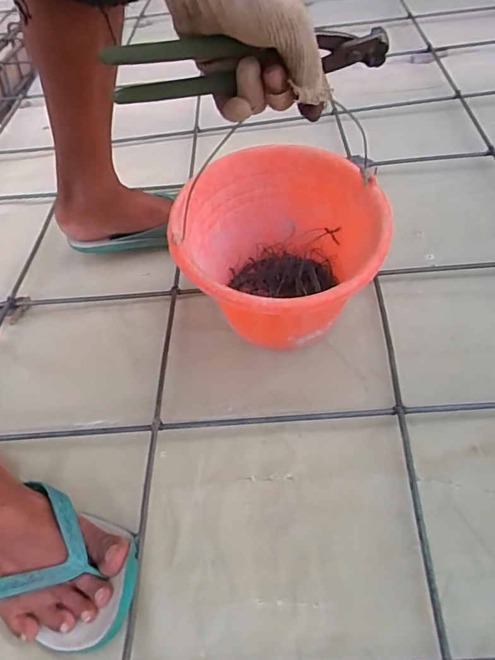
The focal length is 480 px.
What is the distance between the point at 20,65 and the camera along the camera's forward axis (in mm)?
1379

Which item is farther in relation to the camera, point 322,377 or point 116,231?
point 116,231

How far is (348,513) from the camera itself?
0.475 m

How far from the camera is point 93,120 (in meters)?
0.590

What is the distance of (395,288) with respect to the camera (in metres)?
0.664

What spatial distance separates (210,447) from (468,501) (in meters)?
0.266

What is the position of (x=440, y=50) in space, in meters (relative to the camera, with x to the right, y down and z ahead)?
(0.403, -0.583, 1.011)

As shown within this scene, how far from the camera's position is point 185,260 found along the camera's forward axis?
50.5 cm

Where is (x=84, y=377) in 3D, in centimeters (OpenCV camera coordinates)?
(-21.4, 6.3, 63.6)

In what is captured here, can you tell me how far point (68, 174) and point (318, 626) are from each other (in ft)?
1.952

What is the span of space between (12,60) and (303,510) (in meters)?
1.479

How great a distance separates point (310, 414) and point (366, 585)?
182 millimetres

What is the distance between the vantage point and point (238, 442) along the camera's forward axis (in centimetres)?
53.7

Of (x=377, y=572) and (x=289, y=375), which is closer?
(x=377, y=572)

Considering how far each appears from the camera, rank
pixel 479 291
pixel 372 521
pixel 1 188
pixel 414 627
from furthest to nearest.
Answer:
pixel 1 188, pixel 479 291, pixel 372 521, pixel 414 627

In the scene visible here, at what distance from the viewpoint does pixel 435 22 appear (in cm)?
110.3

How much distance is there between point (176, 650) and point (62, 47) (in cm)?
57.3

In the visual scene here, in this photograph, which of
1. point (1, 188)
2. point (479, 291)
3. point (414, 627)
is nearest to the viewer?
point (414, 627)

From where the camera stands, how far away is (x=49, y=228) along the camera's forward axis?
78.0 cm

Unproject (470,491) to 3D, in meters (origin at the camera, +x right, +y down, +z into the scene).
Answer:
(0.219, 0.159, 0.476)

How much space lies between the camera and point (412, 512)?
0.451m

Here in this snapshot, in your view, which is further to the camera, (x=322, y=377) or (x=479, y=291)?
(x=479, y=291)

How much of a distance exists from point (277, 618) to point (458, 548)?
179 mm
